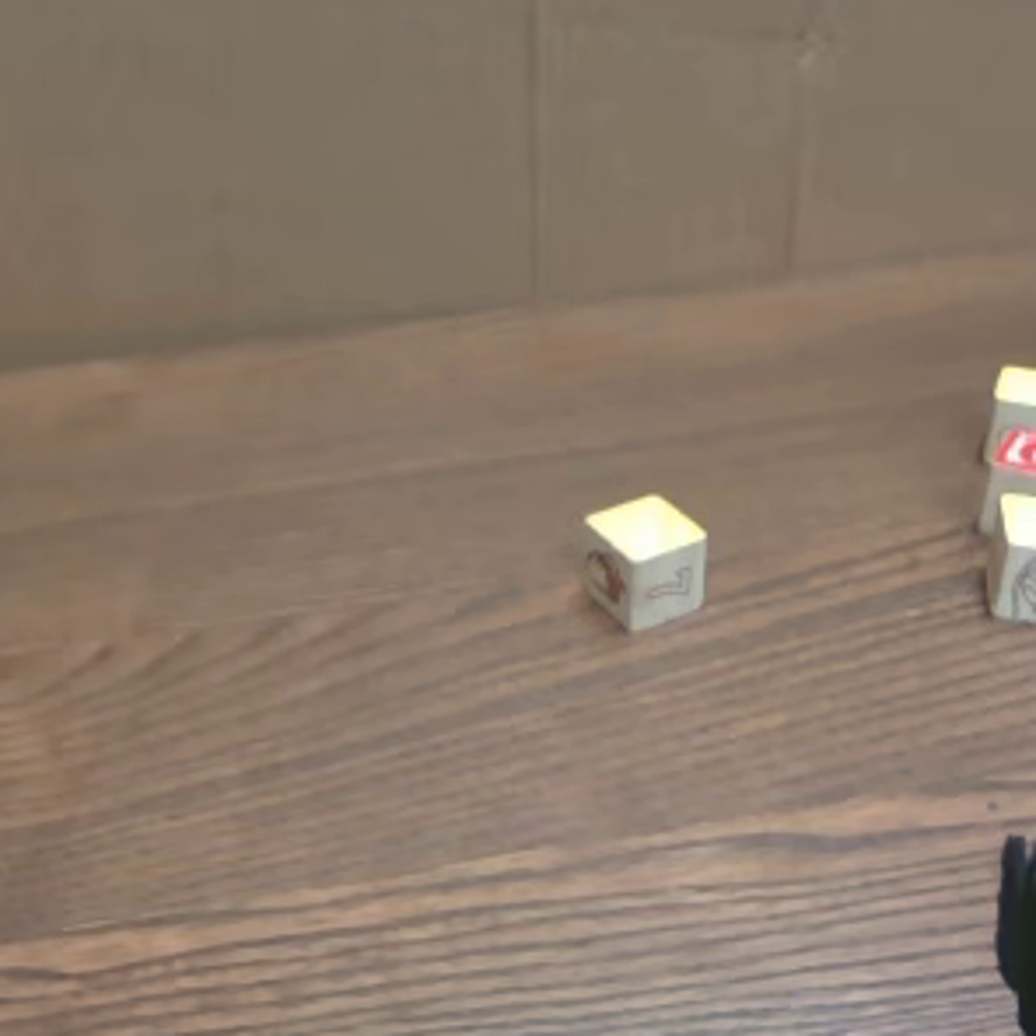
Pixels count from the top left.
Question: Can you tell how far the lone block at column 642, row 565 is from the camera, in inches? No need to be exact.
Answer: 14

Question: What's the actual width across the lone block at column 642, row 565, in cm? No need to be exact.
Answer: 4

